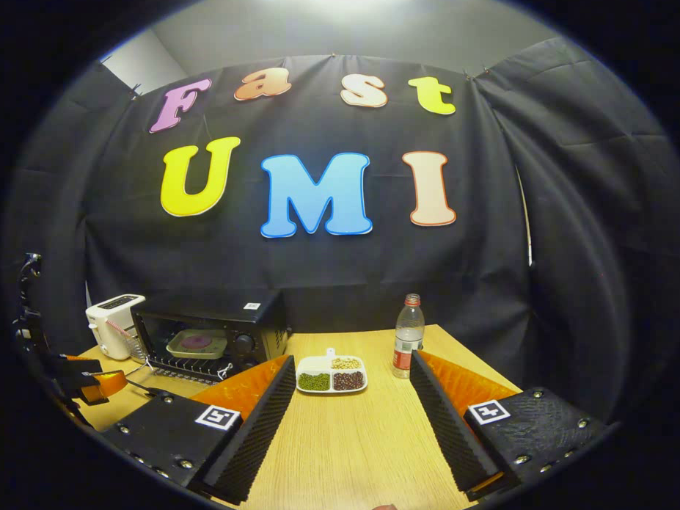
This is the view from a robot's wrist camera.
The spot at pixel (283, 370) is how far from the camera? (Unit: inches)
4.7 inches
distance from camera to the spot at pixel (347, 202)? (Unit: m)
0.645 meters
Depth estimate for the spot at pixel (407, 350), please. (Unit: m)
0.422 meters
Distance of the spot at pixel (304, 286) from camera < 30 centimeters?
nope
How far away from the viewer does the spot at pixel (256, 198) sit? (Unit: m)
0.646 meters
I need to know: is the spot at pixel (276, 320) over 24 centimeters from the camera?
yep
